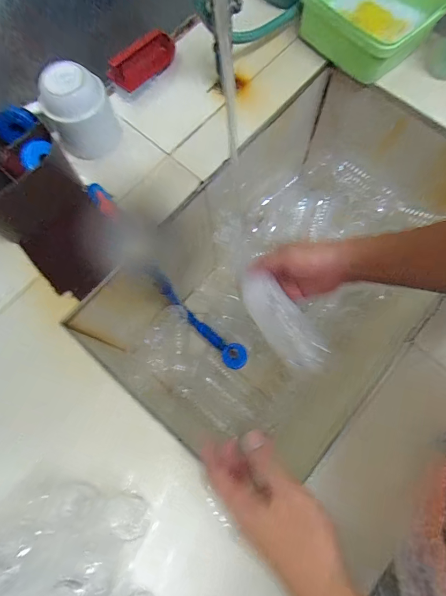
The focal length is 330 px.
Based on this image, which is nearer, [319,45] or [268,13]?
[319,45]

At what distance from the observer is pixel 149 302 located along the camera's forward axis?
0.749 m

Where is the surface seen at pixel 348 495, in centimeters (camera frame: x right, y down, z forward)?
(16.3, 25.6, 43.1)

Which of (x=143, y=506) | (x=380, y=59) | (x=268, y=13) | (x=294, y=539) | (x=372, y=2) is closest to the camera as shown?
(x=294, y=539)

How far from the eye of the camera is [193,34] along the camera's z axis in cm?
62.4

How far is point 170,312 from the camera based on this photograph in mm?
715

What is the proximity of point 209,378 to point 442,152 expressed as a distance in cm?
64.4

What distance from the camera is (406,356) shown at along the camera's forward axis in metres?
0.467

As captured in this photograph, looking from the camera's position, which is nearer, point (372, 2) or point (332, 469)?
point (332, 469)

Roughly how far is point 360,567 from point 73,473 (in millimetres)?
365

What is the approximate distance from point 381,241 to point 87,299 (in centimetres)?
41.4

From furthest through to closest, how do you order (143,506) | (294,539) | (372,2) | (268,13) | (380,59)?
(268,13)
(372,2)
(380,59)
(143,506)
(294,539)

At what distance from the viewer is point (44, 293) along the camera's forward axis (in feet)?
1.641

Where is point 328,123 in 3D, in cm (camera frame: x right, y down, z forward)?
(23.2, -38.4, 73.3)

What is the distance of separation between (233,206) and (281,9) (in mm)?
400

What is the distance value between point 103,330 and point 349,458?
46.3 centimetres

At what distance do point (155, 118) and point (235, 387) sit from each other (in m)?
0.591

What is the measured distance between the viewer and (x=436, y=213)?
707 millimetres

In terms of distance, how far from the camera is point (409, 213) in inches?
29.12

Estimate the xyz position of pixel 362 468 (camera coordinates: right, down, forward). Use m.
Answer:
(0.186, 0.227, 0.443)

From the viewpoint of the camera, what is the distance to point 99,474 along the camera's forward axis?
0.428 meters

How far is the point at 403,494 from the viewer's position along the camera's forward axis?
42.2cm
